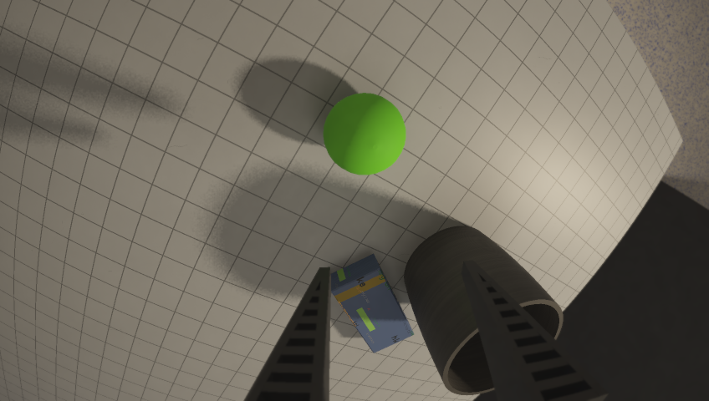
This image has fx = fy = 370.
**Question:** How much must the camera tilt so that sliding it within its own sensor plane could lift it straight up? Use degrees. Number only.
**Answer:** 61

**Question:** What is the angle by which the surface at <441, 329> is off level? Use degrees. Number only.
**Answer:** 89

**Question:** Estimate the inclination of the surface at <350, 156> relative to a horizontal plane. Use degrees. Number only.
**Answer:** 36

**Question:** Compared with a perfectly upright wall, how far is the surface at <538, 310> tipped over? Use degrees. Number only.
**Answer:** 1

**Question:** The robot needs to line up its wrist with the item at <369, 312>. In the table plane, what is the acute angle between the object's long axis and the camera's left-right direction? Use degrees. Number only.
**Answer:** 67

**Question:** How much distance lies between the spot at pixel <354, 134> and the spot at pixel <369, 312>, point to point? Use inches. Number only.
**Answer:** 5

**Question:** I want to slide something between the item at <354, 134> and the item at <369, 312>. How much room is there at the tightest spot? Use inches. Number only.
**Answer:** 3

